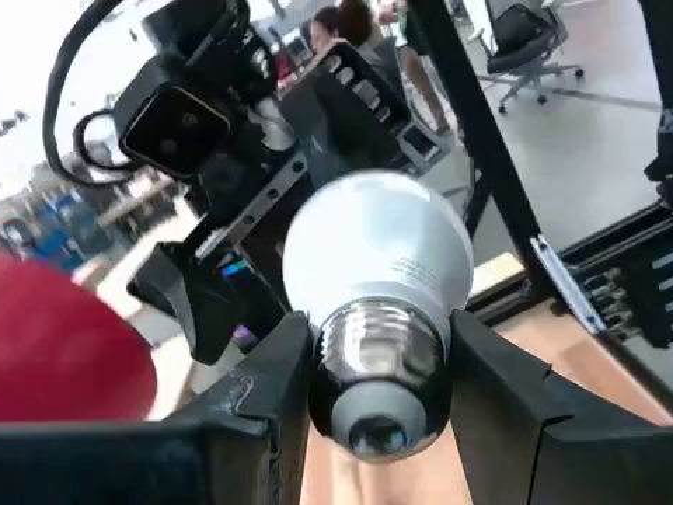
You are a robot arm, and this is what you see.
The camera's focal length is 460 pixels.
[request] How far into the scene is the spot at pixel (x=182, y=312), counting from the camera?
A) 4in
B) 9in
[reply] B) 9in
[request] I want to know how far the spot at pixel (x=268, y=145) is from the spot at pixel (x=373, y=236).
A) 5in
B) 1in
C) 3in
[reply] A) 5in
[request] How far from the spot at pixel (x=369, y=312) is the spot at pixel (x=658, y=404)?
A) 61in
B) 21in
C) 36in
D) 104in
[reply] B) 21in
[request] depth of the spot at pixel (x=369, y=312)
A) 3in
B) 2in
C) 4in
[reply] C) 4in
[request] Depth comparison between the spot at pixel (x=569, y=160) and the spot at pixel (x=533, y=220): which is farther?
A) the spot at pixel (x=569, y=160)
B) the spot at pixel (x=533, y=220)
[reply] A) the spot at pixel (x=569, y=160)
[request] I'd like the distance from the camera to the spot at pixel (x=658, y=404).
A) 19in
B) 10in
[reply] A) 19in
[request] How much distance separates the camera from the spot at pixel (x=268, y=145)?
A) 24in
B) 15in
C) 37in
D) 10in
[reply] D) 10in
